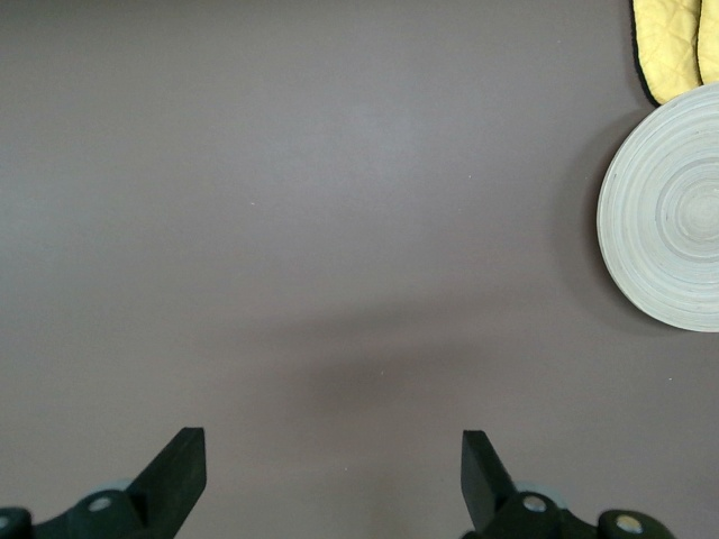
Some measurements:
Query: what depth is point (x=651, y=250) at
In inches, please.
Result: It's 21.0 in away.
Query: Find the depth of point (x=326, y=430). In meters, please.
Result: It's 0.595 m away.
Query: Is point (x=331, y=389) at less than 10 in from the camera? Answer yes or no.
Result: No.
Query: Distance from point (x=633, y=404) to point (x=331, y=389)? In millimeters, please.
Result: About 406 mm apart.
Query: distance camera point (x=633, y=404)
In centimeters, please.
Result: Close to 58.1 cm.
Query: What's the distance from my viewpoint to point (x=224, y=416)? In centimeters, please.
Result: 59.6 cm from the camera.
